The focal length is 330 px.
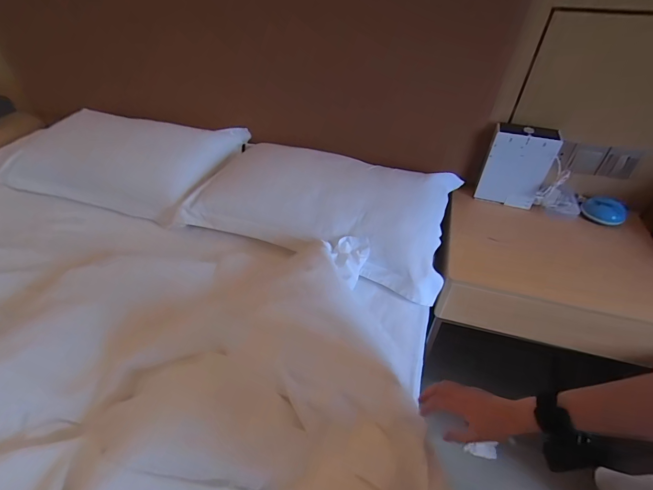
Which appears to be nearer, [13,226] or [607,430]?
[607,430]

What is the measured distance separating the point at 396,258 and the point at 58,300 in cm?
71.6

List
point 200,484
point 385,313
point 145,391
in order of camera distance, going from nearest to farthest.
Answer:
point 200,484 < point 145,391 < point 385,313

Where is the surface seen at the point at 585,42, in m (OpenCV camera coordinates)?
(0.701, -0.548, 0.893)

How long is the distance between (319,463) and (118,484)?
27.7 centimetres

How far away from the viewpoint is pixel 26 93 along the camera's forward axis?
152.4 cm

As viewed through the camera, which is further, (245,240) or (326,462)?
(245,240)

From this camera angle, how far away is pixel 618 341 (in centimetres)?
81.8

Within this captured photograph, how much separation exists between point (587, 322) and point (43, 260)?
4.500 ft

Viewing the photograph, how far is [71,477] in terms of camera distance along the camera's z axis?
463 mm

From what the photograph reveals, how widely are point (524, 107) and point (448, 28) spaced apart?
645 mm

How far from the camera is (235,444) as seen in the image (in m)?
0.501

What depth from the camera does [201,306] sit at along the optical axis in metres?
0.639

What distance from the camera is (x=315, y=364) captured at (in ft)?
1.838

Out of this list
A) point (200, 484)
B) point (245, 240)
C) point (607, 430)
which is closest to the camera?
point (607, 430)

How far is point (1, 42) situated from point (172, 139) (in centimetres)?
90.3

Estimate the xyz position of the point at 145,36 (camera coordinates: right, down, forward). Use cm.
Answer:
(-74.1, -85.2, 135.0)

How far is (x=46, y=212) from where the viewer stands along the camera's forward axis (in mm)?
1029

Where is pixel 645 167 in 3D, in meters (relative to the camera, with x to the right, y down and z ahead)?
(0.947, -0.229, 0.980)

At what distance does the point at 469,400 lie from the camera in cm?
49.0

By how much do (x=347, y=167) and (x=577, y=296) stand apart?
68.1 centimetres

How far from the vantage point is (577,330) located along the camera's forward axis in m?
0.835

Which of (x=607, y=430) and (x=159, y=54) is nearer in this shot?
(x=607, y=430)
